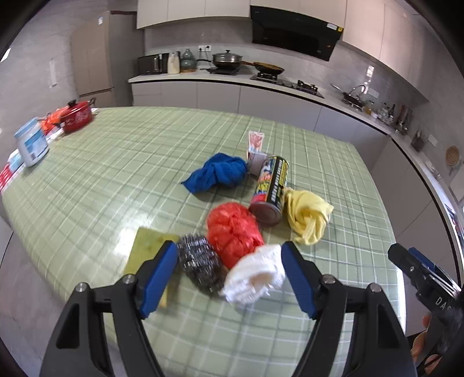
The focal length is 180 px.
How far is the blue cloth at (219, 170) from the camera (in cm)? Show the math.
Physical size ≈ 10.8 cm
Edges: (187, 178), (247, 164)
Apparent size = √((247 − 187)² + (178 − 164)²) = 62 px
Depth = focal length × physical size ÷ apparent size = 180 × 10.8 ÷ 62 = 31.4 cm
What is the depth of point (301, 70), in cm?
146.6
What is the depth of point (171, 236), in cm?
22.1
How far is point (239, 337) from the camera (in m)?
0.16
